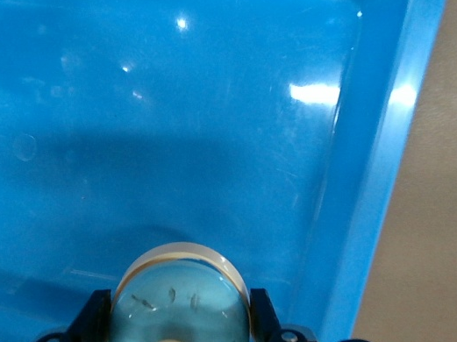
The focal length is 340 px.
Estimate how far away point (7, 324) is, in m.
0.21
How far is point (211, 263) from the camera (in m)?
0.14
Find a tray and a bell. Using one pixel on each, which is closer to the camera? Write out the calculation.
Tray: pixel (375, 195), depth ≈ 15.3 cm
Bell: pixel (181, 314), depth ≈ 12.3 cm
Compare the depths: 12.3 < 15.3
Closer to the camera: bell
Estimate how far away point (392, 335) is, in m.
0.19
